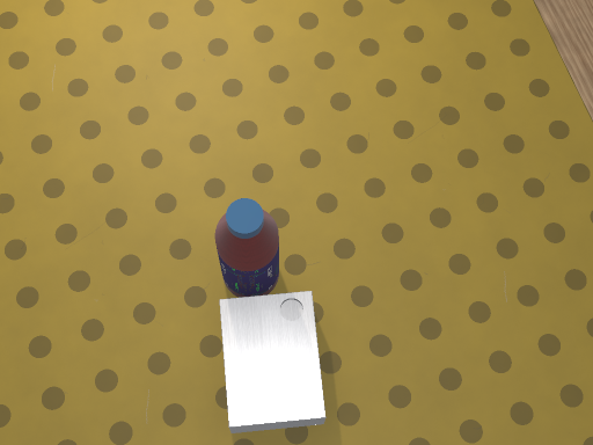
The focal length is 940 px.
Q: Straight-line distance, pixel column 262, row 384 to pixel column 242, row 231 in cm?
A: ~15.5cm
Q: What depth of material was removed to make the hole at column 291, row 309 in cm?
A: ~0.5cm
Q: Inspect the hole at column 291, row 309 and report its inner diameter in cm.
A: ~2.1cm
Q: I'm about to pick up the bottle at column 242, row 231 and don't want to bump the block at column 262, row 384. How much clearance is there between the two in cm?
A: ~0.8cm
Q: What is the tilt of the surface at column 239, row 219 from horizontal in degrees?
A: ~0 degrees
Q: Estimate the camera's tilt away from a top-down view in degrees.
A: ~20 degrees
